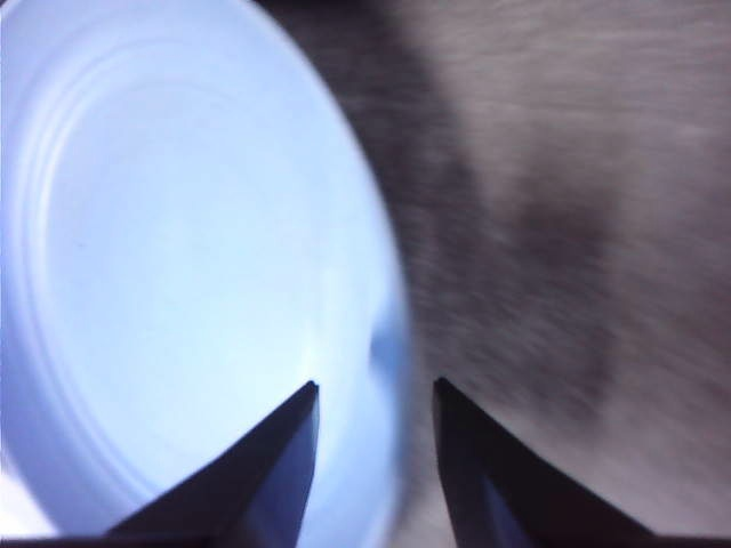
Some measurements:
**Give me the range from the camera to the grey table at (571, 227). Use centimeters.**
11.2

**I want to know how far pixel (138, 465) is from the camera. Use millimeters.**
181

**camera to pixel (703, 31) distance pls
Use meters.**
0.095

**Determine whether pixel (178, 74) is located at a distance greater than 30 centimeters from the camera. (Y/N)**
N

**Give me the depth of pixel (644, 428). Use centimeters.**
11.0

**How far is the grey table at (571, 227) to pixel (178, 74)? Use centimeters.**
12.0

